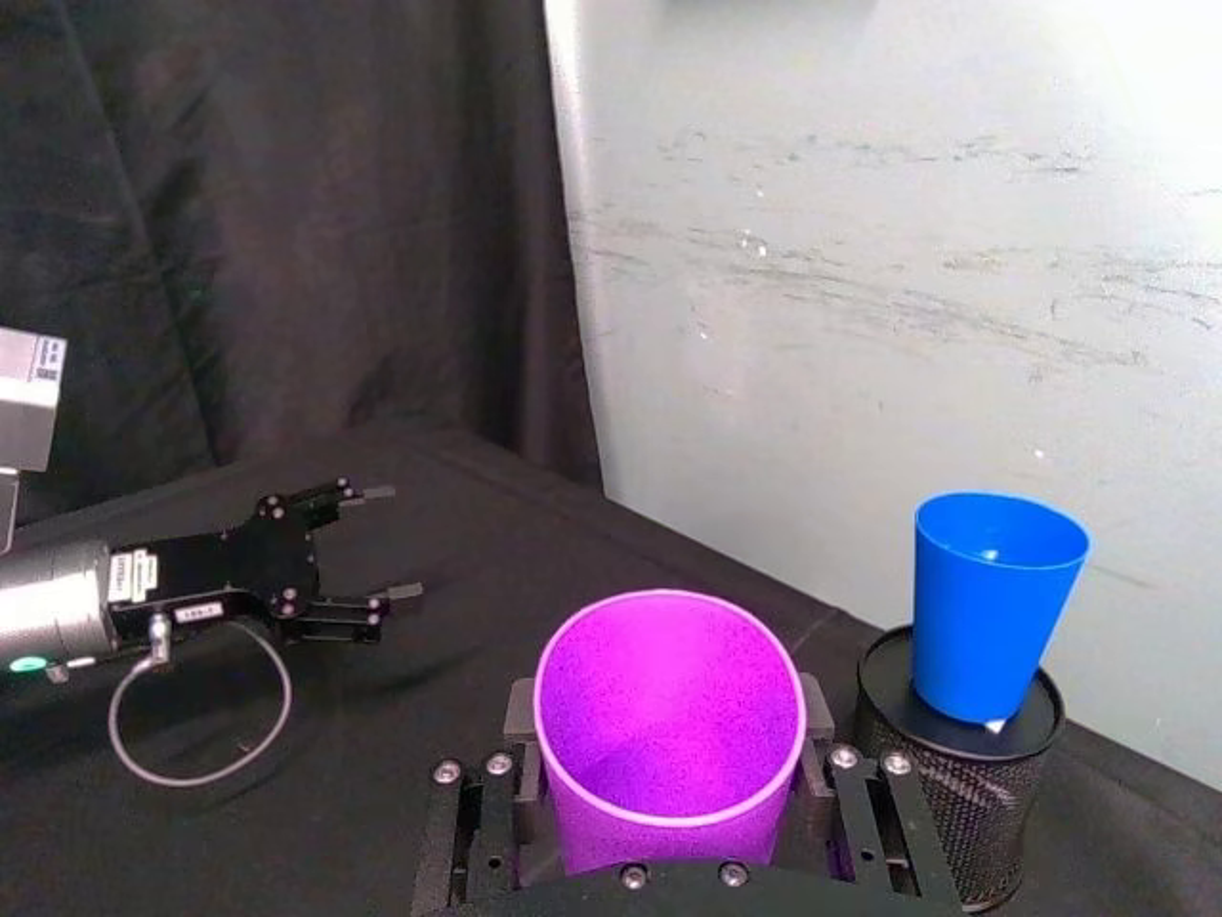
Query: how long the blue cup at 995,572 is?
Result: 0.093 m
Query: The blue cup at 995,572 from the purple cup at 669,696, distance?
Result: 0.164 m
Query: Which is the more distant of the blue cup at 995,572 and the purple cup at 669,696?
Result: the blue cup
